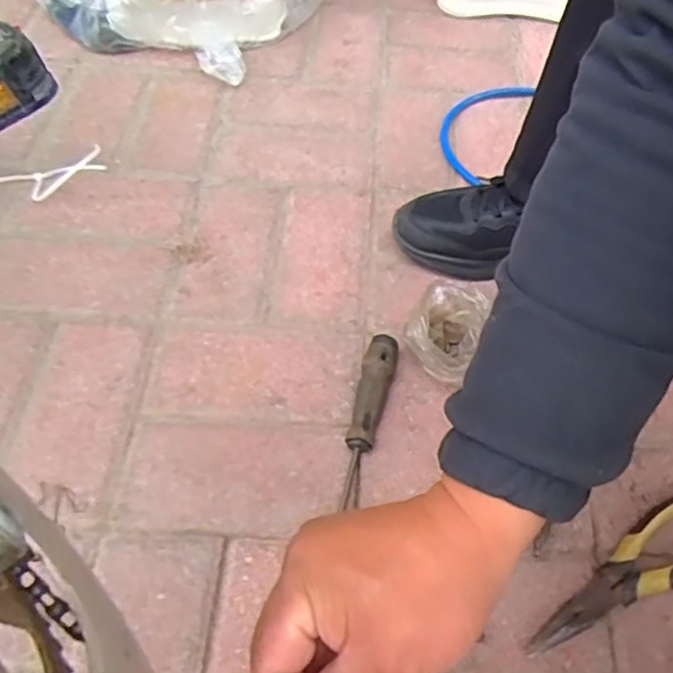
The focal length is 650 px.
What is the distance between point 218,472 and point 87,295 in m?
0.233

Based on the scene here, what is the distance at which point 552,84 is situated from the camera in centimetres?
54.5

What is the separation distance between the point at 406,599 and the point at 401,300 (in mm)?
423

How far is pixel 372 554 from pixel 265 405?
33.4 cm

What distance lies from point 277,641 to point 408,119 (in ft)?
2.216

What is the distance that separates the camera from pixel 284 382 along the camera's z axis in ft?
2.023

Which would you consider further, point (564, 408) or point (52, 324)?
point (52, 324)

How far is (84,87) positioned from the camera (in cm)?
84.7

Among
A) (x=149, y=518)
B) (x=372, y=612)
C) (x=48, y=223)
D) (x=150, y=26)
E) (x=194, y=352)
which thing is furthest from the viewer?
(x=150, y=26)

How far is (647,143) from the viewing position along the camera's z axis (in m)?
0.272

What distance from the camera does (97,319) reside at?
0.654m

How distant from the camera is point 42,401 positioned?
2.003ft

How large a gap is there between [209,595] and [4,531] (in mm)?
312

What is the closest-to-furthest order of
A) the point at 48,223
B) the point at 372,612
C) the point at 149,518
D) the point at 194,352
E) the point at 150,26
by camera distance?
the point at 372,612
the point at 149,518
the point at 194,352
the point at 48,223
the point at 150,26

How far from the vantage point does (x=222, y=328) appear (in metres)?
0.647

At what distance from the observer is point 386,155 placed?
77.1 centimetres

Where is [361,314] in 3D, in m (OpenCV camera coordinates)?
(0.026, -0.024, 0.662)

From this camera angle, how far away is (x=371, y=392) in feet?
1.935

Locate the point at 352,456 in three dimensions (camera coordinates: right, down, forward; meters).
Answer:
(0.014, 0.101, 0.569)

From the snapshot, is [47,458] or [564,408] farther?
[47,458]

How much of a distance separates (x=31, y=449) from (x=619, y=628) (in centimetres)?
49.9

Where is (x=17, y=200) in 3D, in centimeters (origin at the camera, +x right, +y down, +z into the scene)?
(-33.8, -14.6, 71.7)

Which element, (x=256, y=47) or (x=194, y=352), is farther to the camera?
(x=256, y=47)
